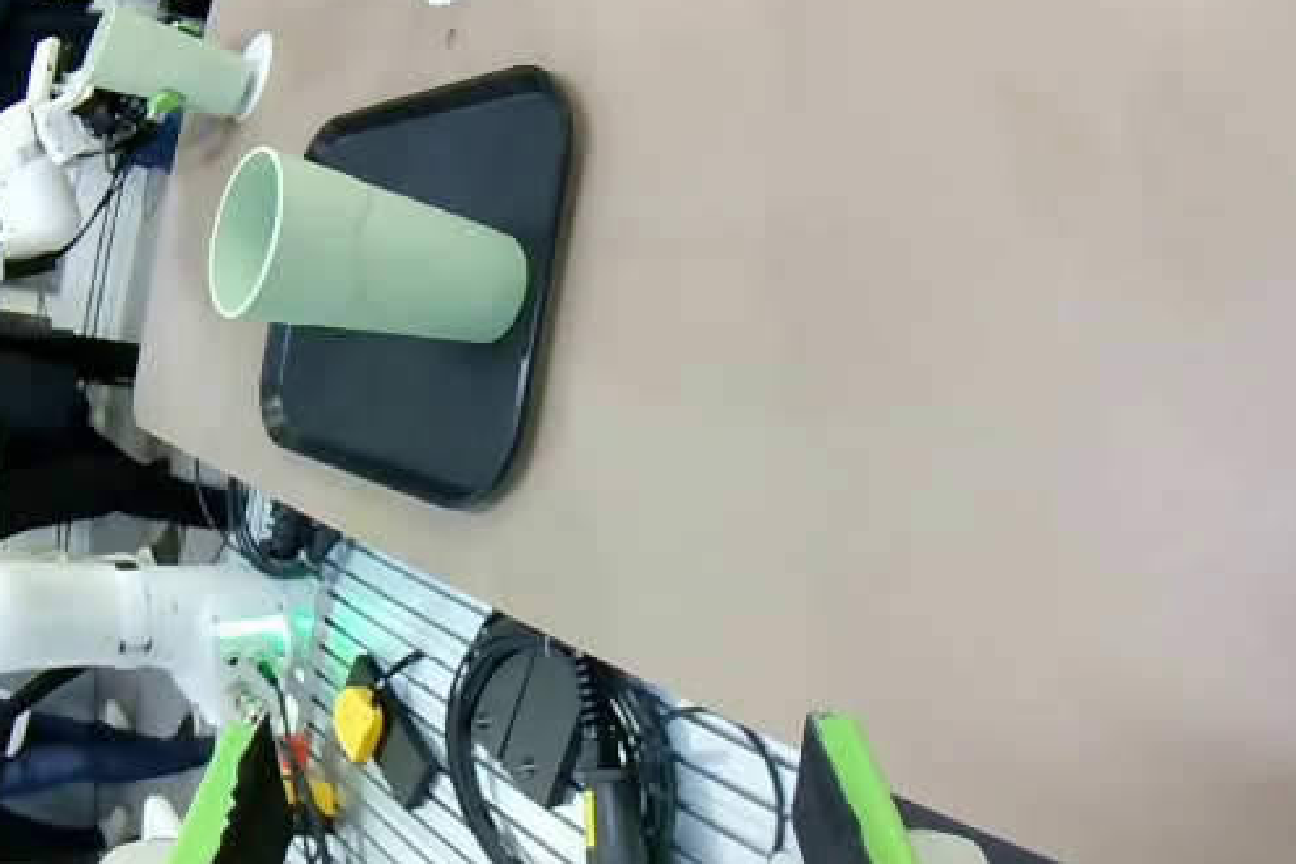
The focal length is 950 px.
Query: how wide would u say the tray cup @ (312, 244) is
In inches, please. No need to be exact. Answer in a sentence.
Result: The real width of the tray cup @ (312, 244) is roughly 3in.
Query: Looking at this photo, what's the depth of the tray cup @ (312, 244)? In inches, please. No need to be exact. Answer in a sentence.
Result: The camera sees the tray cup @ (312, 244) at a depth of 17in.
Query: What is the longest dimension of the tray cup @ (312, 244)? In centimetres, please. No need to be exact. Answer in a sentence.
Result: Taking its longest dimension, the tray cup @ (312, 244) measures about 17cm.
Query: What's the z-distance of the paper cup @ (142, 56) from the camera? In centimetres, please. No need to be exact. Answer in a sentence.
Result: From the lens, the paper cup @ (142, 56) is about 82cm away.
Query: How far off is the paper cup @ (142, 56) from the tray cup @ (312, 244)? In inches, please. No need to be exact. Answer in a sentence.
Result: The paper cup @ (142, 56) lies at a distance from the tray cup @ (312, 244) of about 22in.
